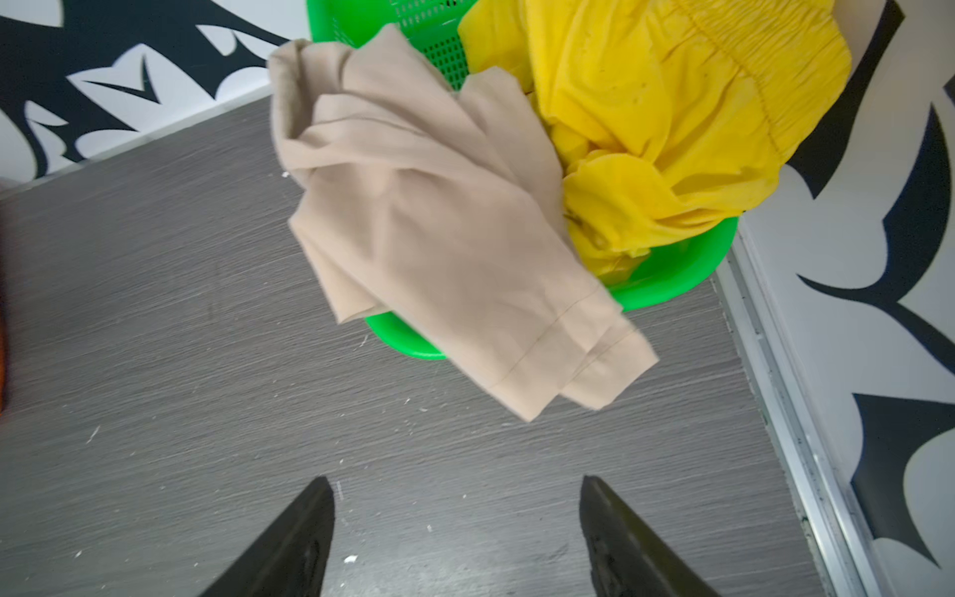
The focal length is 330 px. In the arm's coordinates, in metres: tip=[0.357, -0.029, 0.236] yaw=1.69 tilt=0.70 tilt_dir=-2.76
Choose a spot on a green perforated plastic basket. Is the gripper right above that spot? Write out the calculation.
Green perforated plastic basket: at (672, 279)
Spot straight below the gripper: (505, 410)
Offset right in the picture ≈ 0.114 m
Offset up in the picture ≈ 0.085 m
Picture right, in the arm's axes = (cos(yaw), sin(yaw)) = (cos(1.69), sin(1.69)) = (-0.119, 0.993)
Picture up, in the arm's axes = (-sin(yaw), cos(yaw)) = (-0.993, -0.119)
Move = offset right * picture right + offset up * picture up = 0.114 * (-0.119, 0.993) + 0.085 * (-0.993, -0.119) = (-0.098, 0.103) m
New position = tip + move = (0.357, -0.029) + (-0.098, 0.103) = (0.259, 0.074) m
Distance to move = sqrt((-0.098)^2 + 0.103^2) = 0.142 m
Lined up (within 0.02 m)? 0.142 >= 0.02, so no
